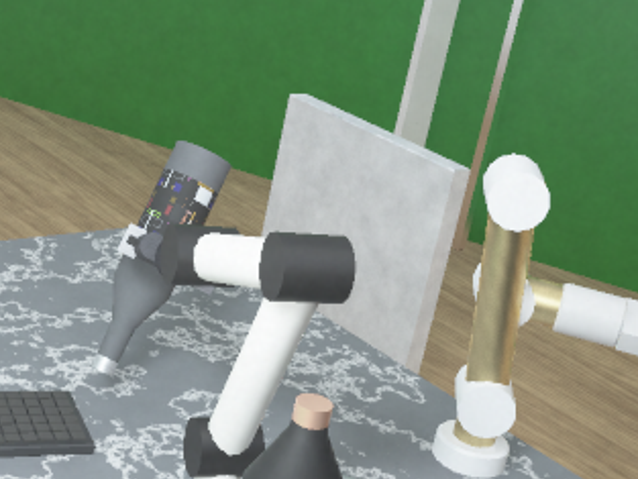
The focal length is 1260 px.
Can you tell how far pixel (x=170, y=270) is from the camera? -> 1.25 meters
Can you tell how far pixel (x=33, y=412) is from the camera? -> 1.48 meters
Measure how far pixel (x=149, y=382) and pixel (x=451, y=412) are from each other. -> 0.42 meters
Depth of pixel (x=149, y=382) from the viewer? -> 1.64 meters
